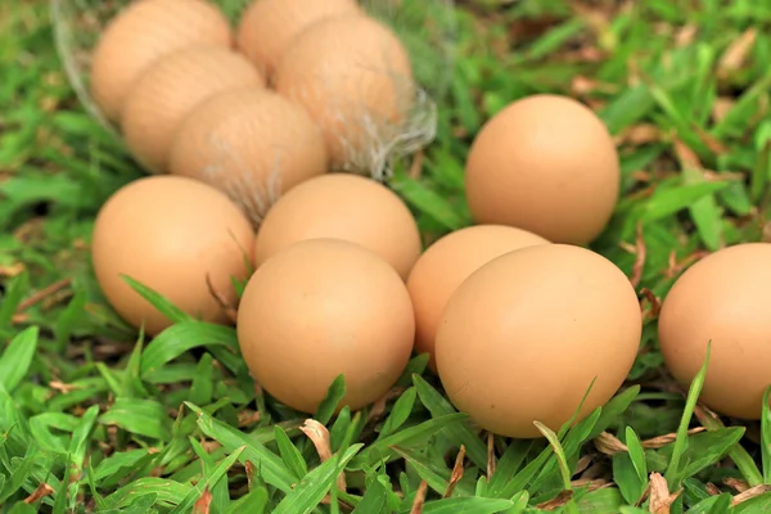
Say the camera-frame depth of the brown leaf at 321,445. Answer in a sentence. Relative to the camera, the brown leaf at 321,445 sits at a depth of 32.8 cm.
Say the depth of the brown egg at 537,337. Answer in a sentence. Relative to the camera, the brown egg at 537,337 sits at a depth of 30.9 cm.
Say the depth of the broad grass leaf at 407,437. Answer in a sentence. Relative to the camera, the broad grass leaf at 407,437 sits at a depth of 33.2 cm.
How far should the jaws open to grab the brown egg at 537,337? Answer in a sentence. The span of the brown egg at 537,337 from edge to edge is 4.3 cm.
